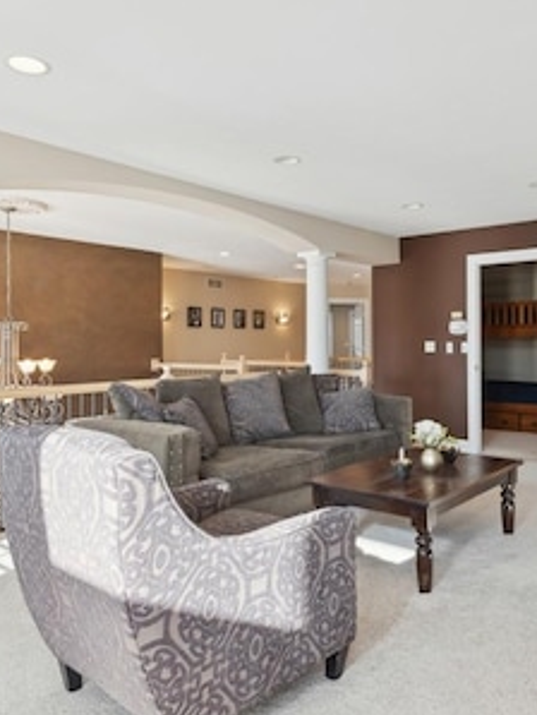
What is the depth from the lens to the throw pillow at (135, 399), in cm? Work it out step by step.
Edge pixels: (109, 402), (162, 407)
Actual size across the view ≈ 34.9 cm
Apparent size = sqrt((162 - 109)^2 + (407 - 402)^2) = 53 px
Focal length ≈ 600 px
Distance from the camera = focal length * actual size / apparent size = 600 * 34.9 / 53 = 395.1 cm
